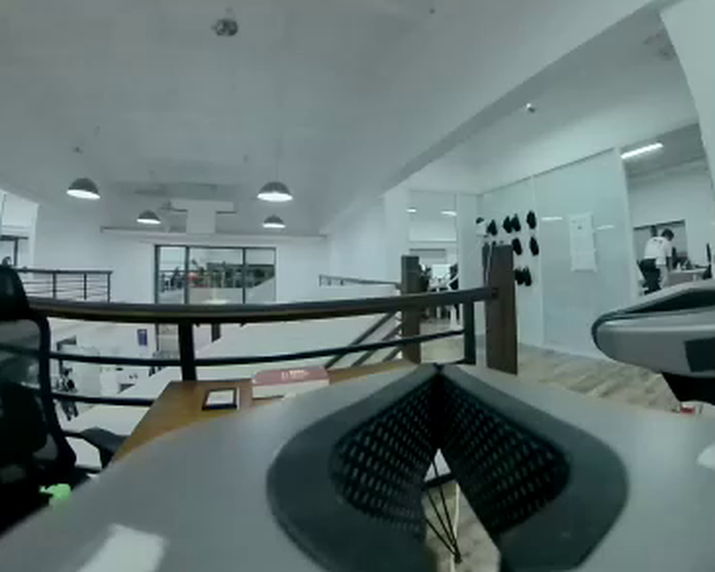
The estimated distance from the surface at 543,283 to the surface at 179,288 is 662.9 cm.
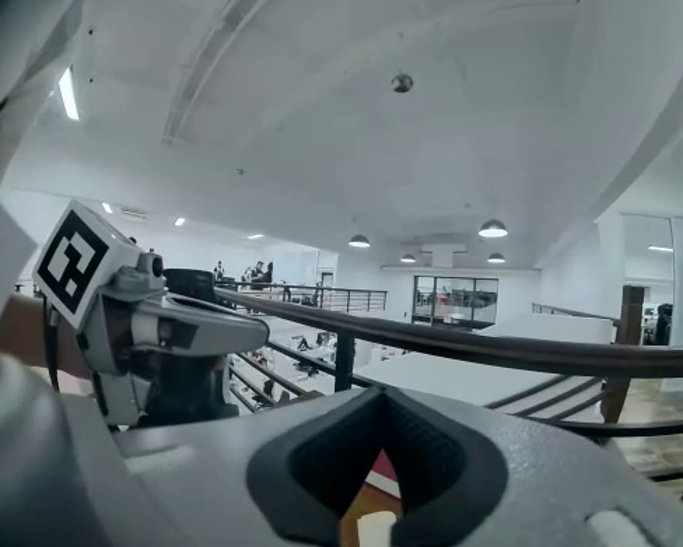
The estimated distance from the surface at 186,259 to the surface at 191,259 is 9.6 cm.
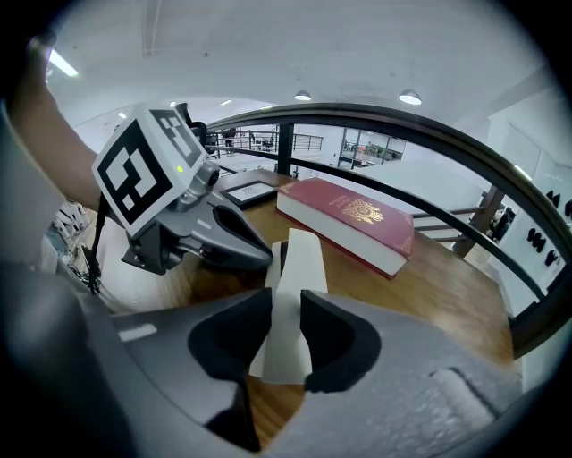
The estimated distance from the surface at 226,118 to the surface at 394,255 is 116.5 cm.
